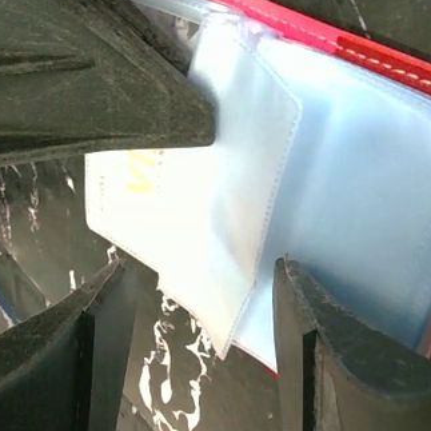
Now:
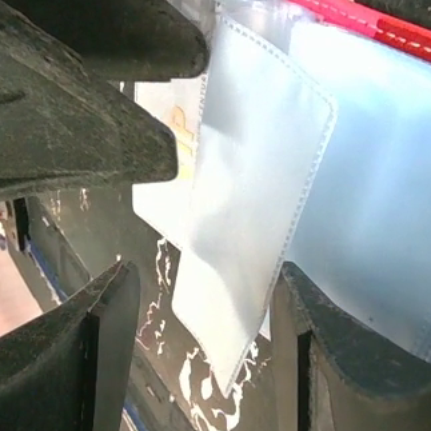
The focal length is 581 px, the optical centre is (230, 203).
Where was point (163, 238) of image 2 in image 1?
[113, 246]
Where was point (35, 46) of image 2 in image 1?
moved
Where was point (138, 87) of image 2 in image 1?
hidden
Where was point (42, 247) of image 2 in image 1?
out of view
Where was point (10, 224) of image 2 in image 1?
out of view
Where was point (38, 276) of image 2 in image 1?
out of view
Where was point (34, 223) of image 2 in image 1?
out of view
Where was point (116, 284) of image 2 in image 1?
on the gripper
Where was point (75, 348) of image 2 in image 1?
on the gripper
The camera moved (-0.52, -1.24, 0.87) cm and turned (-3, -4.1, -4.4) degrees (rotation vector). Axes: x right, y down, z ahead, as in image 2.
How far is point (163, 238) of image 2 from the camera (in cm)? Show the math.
Match in image 1: (113, 246)
Lens distortion: small
Corrected for the turn = (113, 246) rotated by (3, 4.1, 4.4) degrees = (154, 208)
Disparity in y = 208 - 238 = -30 px
Pixels from centre = 208 - 203 = 5 px
Depth = (focal length · move down - pixels from centre · move ahead) / disparity = (581 · (-1.24) - 5 · 0.87) / (-30) = (-720.44 - 4.35) / (-30) = -724.79 / (-30) = 24.2 cm
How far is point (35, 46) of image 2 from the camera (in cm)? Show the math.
Match in image 1: it moved, so can't triangulate
Depth ≈ 10.8 cm
